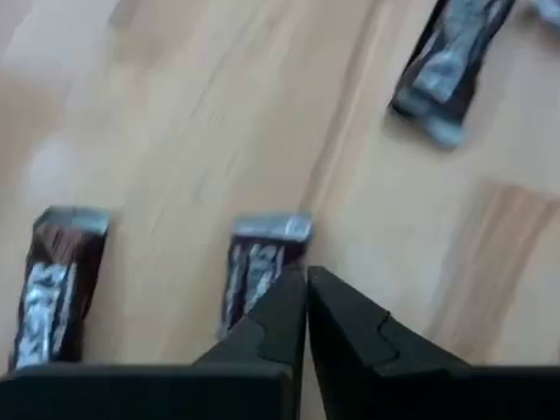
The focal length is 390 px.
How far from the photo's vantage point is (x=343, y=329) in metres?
0.07

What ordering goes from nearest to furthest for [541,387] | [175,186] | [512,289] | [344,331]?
[541,387], [344,331], [512,289], [175,186]

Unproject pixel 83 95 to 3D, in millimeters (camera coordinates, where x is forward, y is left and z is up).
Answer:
(175, 89, 52)

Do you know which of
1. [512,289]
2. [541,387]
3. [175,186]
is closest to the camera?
[541,387]

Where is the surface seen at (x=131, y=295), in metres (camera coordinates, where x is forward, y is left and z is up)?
(0.151, 0.058, -0.033)

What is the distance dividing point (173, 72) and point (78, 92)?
0.146 feet

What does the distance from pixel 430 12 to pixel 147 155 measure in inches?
5.32

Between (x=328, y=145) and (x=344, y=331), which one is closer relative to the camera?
(x=344, y=331)

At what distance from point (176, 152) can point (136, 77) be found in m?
0.04

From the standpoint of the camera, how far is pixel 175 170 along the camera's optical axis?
6.38 inches

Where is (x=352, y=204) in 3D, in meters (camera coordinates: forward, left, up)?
(0.153, -0.028, 0.002)

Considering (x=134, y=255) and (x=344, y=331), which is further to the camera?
(x=134, y=255)

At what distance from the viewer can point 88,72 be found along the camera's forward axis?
178 millimetres

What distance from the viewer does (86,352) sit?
14.7cm

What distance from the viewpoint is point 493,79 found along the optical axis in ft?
0.53

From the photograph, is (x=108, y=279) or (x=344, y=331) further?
(x=108, y=279)

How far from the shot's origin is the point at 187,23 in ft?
0.59

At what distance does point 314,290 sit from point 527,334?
9.4 centimetres

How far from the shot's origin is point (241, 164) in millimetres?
160

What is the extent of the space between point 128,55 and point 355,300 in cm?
15.6

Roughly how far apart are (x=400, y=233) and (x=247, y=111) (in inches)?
3.13

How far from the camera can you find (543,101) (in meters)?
0.16

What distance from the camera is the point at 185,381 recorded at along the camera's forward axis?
0.113ft
